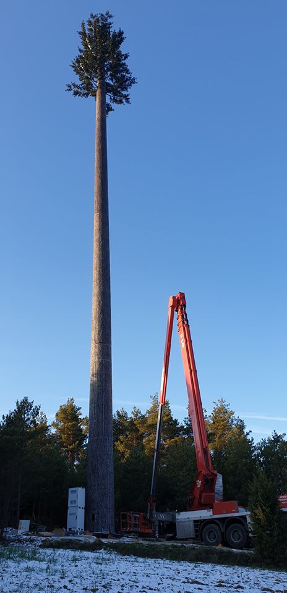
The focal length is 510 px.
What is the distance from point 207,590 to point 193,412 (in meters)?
12.0

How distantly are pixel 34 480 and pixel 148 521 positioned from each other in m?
6.65

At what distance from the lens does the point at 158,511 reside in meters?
28.2

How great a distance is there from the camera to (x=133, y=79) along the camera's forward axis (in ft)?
119

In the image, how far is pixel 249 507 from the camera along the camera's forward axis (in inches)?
571

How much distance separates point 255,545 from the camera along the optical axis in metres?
13.9

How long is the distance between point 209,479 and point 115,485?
980 centimetres

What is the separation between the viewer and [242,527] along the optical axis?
17.9 metres

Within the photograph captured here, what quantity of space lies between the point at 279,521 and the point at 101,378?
38.0 ft

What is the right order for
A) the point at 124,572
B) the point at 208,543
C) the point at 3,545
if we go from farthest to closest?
1. the point at 208,543
2. the point at 3,545
3. the point at 124,572

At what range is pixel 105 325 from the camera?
2473cm

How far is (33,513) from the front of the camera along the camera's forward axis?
27391 millimetres

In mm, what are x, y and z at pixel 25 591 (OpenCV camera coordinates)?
(-1748, 4380, 7598)

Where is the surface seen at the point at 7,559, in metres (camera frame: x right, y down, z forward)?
(-2.80, 5.41, 10.51)

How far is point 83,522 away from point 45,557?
406 inches

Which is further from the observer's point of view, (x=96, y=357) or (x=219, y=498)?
(x=96, y=357)

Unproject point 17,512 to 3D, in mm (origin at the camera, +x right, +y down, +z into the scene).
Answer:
(-6107, 10437, 24734)

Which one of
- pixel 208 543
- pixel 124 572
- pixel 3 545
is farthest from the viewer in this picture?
pixel 208 543

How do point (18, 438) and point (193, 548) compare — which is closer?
point (193, 548)

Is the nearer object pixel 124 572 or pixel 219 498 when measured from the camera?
pixel 124 572

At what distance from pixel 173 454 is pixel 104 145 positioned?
19.5m

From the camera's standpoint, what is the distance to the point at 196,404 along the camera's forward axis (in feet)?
67.9

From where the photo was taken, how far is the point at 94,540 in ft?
55.2
